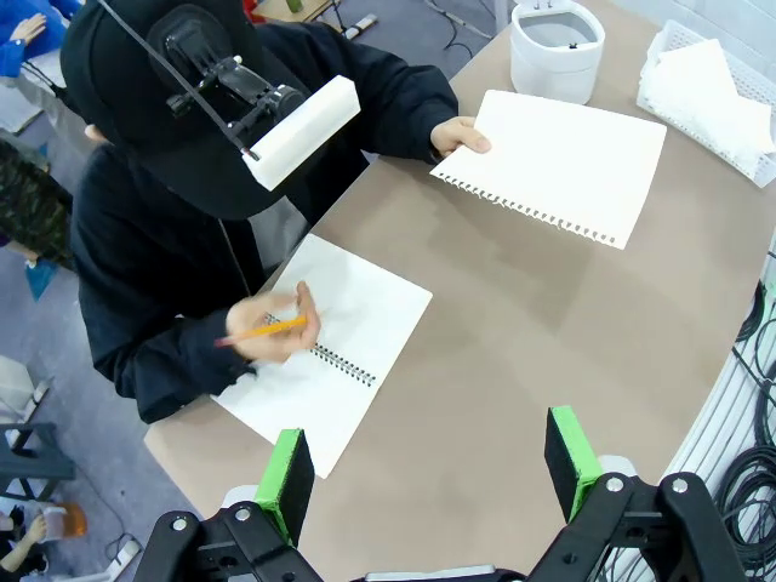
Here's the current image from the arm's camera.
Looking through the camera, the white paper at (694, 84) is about 23 inches away.
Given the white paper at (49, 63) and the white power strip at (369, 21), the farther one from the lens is the white power strip.
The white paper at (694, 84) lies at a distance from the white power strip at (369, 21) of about 71 inches.
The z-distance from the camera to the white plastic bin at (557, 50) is 20 inches.
